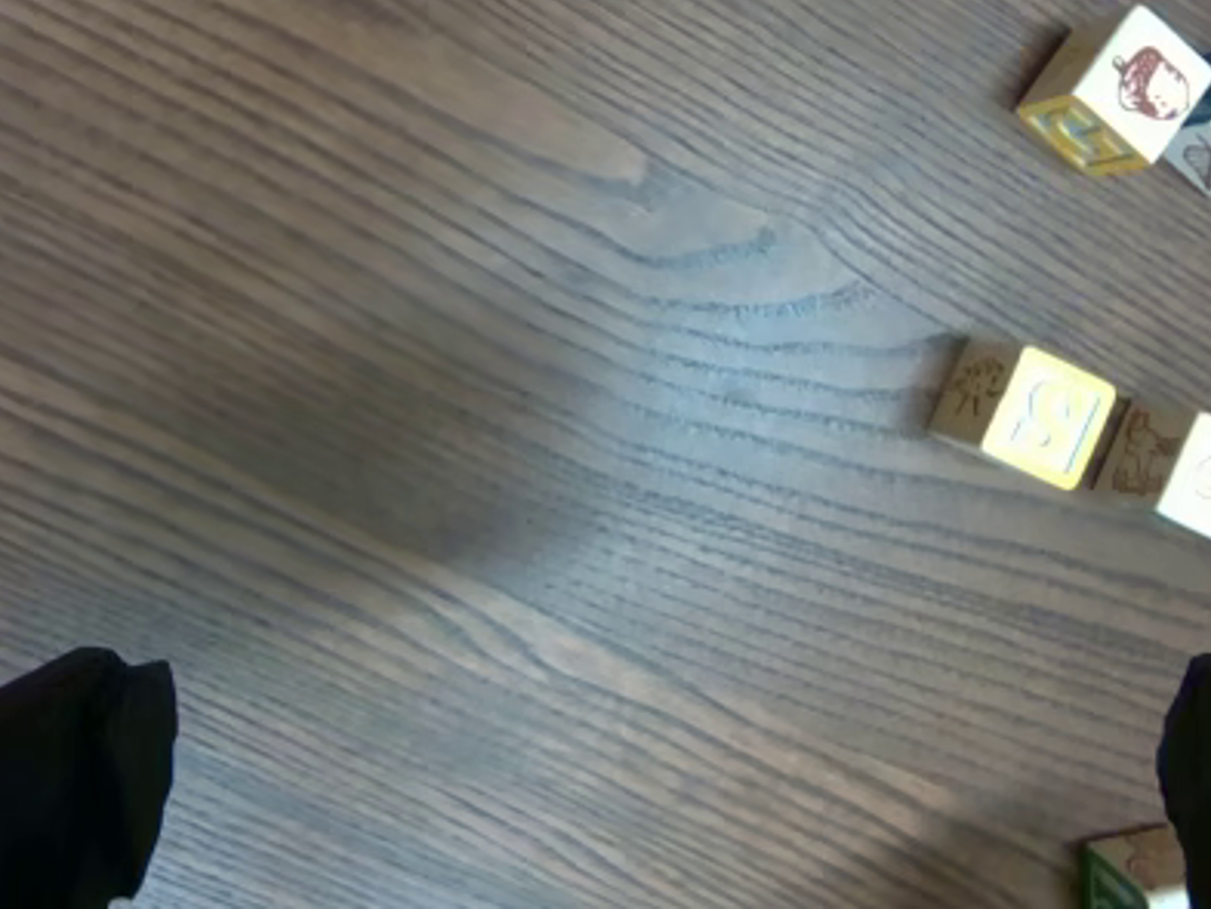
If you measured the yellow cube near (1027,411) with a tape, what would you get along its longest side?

1.7 inches

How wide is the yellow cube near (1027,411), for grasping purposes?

1.2 inches

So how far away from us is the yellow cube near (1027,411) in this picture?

10.3 inches

